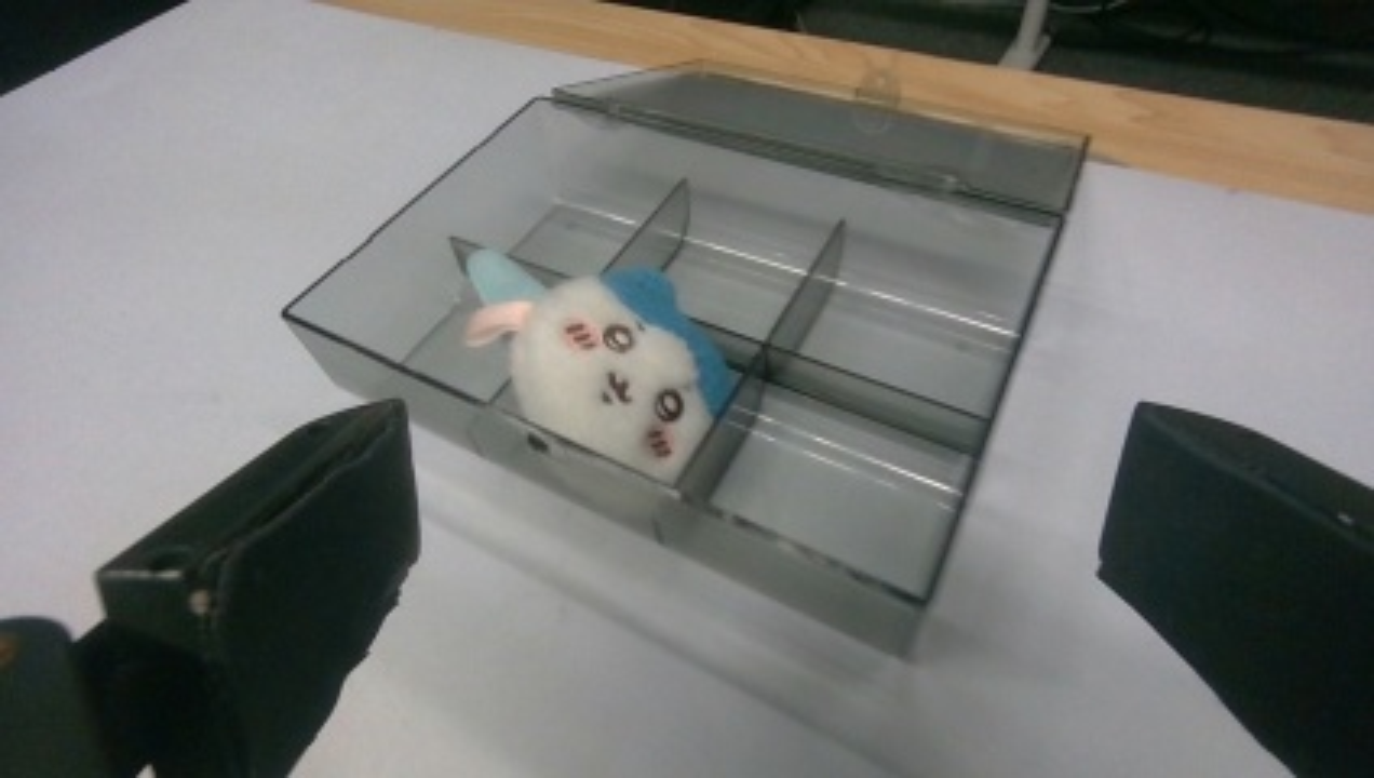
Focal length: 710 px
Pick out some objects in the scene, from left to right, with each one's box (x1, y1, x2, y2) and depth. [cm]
1. clear gray plastic box: [285, 65, 1086, 655], 23.8 cm
2. white blue plush toy: [467, 250, 732, 480], 17.7 cm

